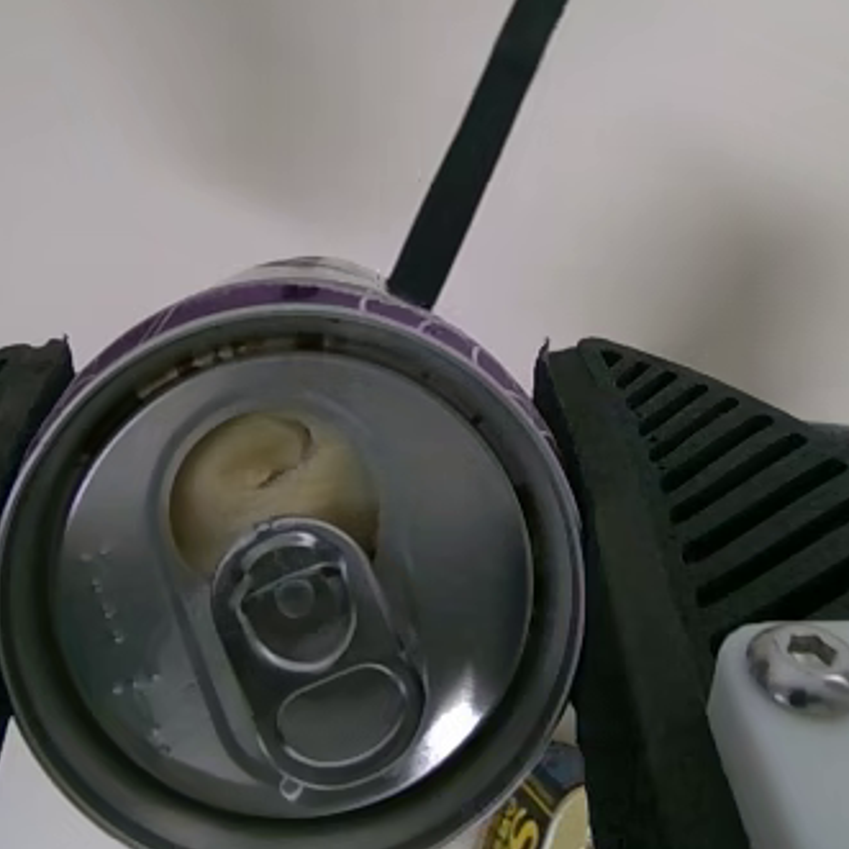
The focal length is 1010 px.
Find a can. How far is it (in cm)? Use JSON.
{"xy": [291, 586], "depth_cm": 9.2}
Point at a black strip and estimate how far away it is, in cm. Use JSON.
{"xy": [445, 216], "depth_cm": 36.9}
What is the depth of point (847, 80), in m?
0.409
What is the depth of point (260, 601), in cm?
9.2
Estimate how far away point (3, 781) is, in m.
0.329
